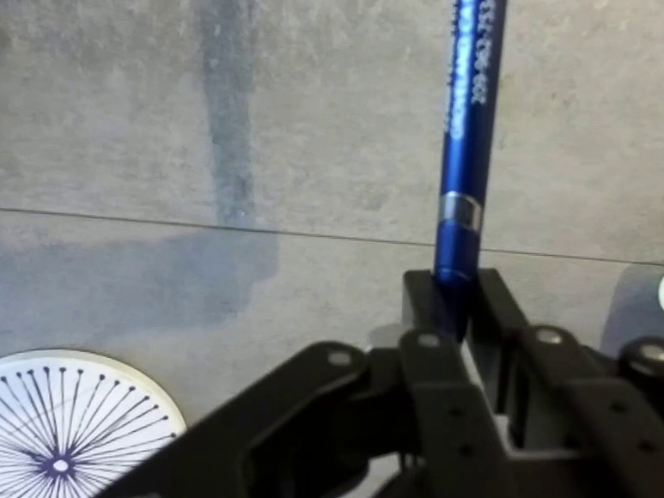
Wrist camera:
Depth reading at pixel 148,367?

26.0 cm.

Order pixel 110,36 and pixel 384,291 by distance to the camera: which is closest?

Pixel 110,36.

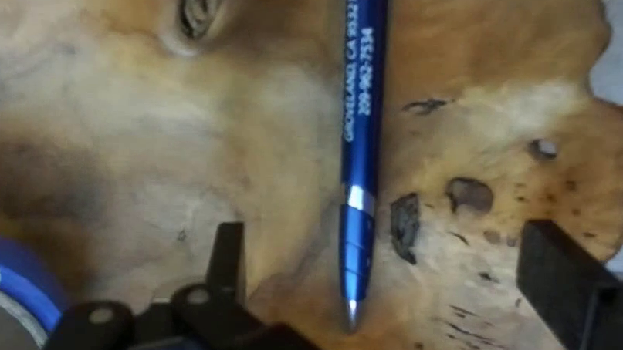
Depth reading at pixel 467,220?

17.2 cm.

Order pixel 151,328 and pixel 582,42 by distance to the camera: which is closest?

Pixel 151,328.

